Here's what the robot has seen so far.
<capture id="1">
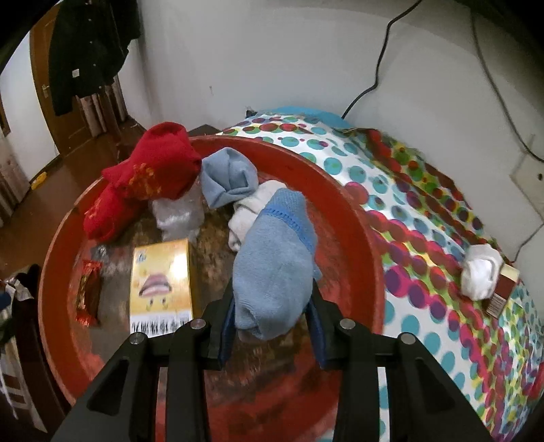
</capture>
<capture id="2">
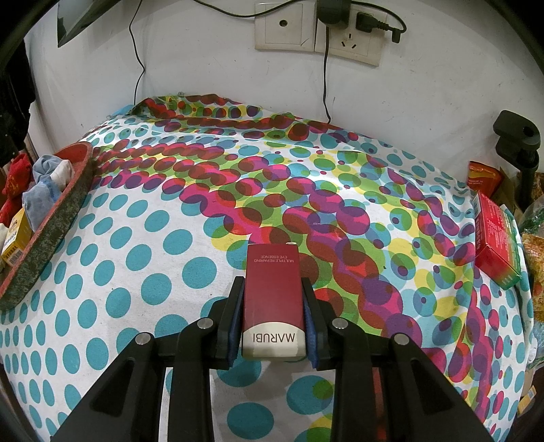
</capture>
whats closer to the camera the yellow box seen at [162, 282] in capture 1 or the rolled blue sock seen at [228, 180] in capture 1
yellow box
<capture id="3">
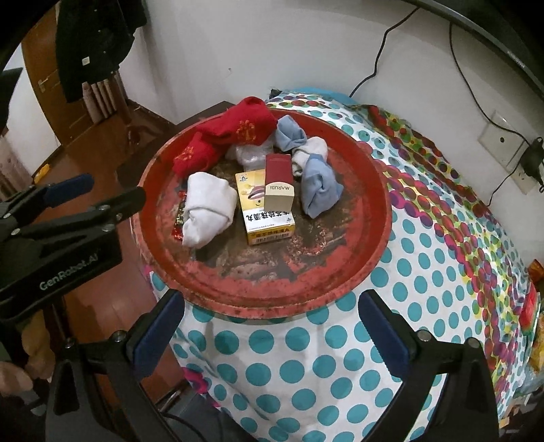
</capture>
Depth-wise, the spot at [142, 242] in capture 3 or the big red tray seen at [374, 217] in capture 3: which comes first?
spot at [142, 242] in capture 3
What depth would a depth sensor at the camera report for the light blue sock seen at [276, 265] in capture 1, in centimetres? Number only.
8.0
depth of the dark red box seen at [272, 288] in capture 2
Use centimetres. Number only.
10.0
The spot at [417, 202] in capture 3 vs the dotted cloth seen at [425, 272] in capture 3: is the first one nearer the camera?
no
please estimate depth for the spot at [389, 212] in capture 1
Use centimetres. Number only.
22.4
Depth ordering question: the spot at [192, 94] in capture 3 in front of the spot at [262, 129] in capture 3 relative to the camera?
no
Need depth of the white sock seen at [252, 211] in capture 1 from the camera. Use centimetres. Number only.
17.3
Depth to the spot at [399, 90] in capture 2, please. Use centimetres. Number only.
18.5
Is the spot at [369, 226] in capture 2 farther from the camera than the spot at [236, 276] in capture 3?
no
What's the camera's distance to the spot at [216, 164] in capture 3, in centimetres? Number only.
29.2
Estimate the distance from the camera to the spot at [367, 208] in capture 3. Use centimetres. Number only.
26.1
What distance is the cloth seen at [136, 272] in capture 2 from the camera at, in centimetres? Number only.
13.0
